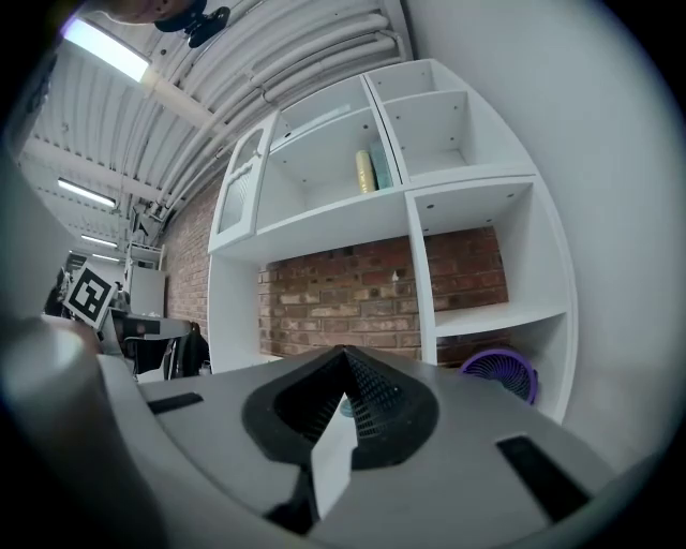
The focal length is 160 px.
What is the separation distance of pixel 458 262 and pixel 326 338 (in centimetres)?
59.0

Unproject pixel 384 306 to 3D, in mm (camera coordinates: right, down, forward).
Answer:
(142, 138, 584)

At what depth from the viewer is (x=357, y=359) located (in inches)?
3.50

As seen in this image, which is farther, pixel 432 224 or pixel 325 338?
pixel 325 338

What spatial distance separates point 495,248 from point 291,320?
0.899 metres

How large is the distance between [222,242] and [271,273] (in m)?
0.353

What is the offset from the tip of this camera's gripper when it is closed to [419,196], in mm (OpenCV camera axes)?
(147, -190, 171)

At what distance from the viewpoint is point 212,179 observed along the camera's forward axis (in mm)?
1530

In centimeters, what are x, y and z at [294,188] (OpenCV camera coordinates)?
(-22.2, -34.7, 63.8)

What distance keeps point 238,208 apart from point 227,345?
1.772 ft

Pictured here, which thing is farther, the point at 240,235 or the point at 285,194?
the point at 285,194

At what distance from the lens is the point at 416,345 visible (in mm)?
519

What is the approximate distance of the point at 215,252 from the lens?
0.534m

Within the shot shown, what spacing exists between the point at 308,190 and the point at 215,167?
1755 mm

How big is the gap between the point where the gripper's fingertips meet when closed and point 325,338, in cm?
59.8

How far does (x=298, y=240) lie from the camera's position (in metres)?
0.506

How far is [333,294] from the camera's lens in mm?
665

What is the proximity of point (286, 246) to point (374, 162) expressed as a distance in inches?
15.27

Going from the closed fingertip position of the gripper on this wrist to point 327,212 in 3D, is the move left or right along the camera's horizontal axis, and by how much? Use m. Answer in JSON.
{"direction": "left", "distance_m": 0.035}

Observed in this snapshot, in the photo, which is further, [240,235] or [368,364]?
[240,235]

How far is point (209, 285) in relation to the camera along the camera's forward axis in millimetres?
518

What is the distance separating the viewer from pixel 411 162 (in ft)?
1.777

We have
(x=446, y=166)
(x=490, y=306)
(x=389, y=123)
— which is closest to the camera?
(x=389, y=123)

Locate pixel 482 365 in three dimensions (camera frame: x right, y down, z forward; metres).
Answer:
(0.260, 0.183, 0.226)

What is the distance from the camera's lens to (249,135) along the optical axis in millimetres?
614

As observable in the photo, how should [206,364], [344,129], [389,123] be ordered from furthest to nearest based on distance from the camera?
[206,364], [344,129], [389,123]

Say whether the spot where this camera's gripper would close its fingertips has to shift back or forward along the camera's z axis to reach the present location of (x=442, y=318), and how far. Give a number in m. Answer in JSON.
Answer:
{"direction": "forward", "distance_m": 0.206}
